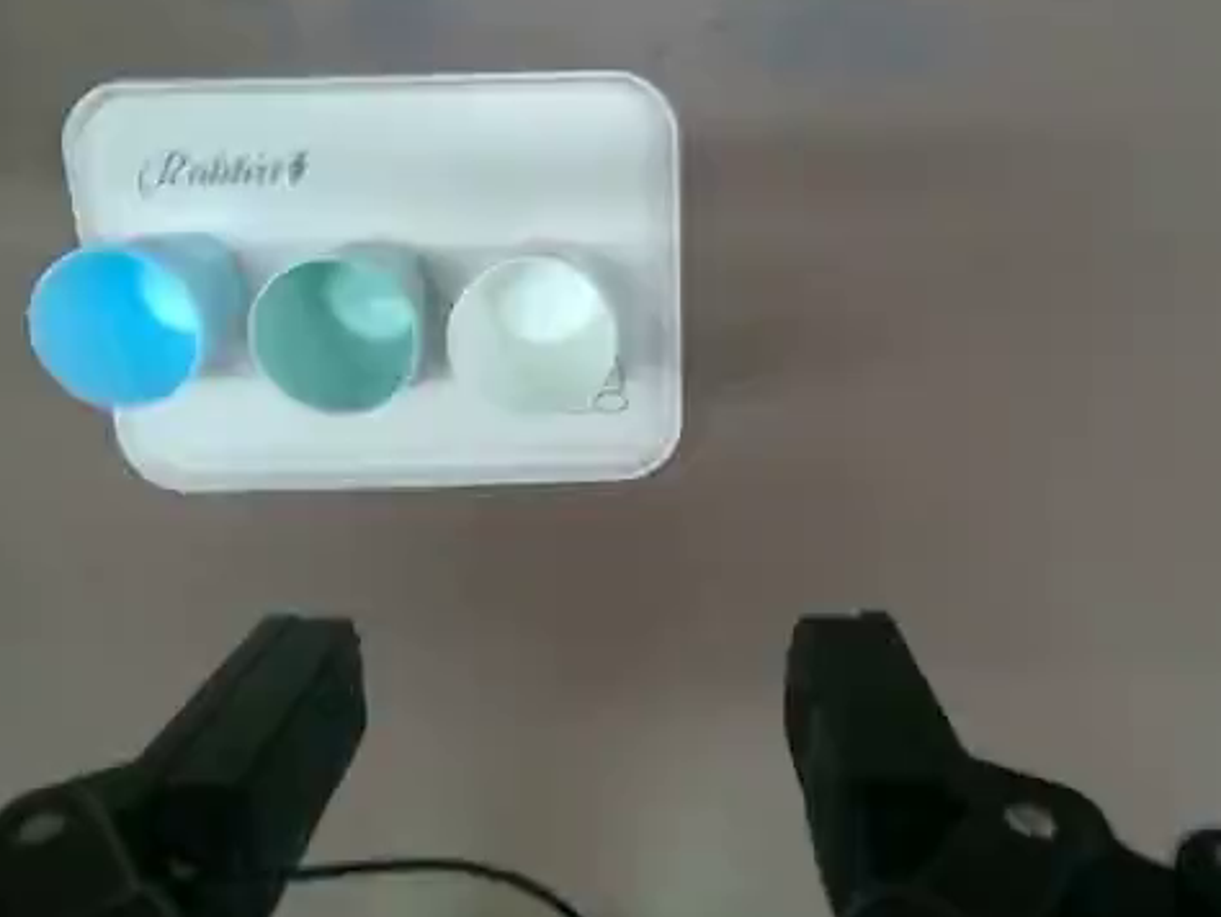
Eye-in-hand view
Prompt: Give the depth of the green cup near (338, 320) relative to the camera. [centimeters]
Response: Around 49.9 centimeters.

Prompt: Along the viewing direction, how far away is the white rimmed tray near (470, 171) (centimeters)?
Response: Close to 51.3 centimeters.

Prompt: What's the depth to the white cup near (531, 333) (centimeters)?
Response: 53.7 centimeters.

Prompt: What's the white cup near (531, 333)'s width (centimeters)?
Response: Maybe 8.9 centimeters.

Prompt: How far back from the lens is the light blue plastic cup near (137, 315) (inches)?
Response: It's about 18.6 inches away.

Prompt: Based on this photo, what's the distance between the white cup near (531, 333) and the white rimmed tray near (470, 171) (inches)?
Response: Best guess: 3.6 inches.

